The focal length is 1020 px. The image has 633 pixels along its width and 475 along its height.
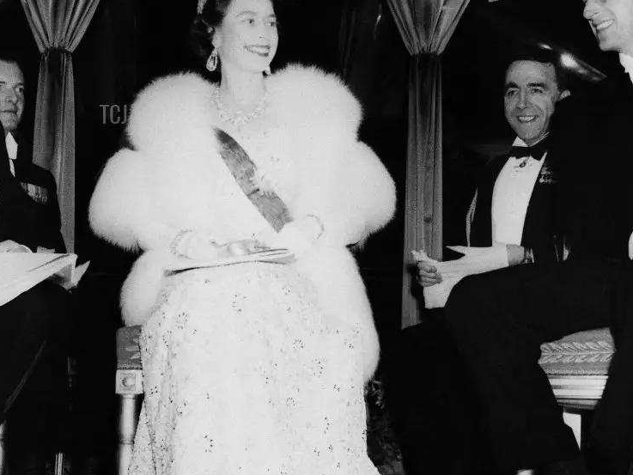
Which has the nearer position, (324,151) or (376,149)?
(324,151)

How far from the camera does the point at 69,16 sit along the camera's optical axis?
17.4ft

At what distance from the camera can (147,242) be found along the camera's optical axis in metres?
3.11

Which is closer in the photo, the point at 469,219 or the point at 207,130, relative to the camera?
the point at 207,130

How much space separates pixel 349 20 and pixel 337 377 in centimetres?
332

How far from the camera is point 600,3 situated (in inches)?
135

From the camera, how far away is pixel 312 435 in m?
2.96

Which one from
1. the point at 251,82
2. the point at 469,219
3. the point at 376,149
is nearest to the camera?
the point at 251,82

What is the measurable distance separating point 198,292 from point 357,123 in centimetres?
81

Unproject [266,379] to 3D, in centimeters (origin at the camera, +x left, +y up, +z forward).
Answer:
(14, -39, 284)

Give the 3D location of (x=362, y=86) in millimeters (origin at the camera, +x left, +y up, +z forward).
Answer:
(-261, 854, 5778)

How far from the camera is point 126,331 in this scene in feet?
10.6

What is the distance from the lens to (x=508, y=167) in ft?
14.3

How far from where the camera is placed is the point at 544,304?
3087 millimetres

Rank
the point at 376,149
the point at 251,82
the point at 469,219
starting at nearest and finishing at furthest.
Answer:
the point at 251,82 → the point at 469,219 → the point at 376,149

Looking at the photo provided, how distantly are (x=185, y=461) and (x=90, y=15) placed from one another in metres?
3.30

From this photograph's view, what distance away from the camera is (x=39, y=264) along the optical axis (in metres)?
3.05

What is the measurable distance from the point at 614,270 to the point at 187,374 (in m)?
1.30

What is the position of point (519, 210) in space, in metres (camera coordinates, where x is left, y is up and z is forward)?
(-0.84, 0.11, 4.25)

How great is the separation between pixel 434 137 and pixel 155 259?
8.86ft

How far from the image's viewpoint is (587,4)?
3463mm

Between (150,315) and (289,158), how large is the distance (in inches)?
25.4

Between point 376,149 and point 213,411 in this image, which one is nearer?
point 213,411
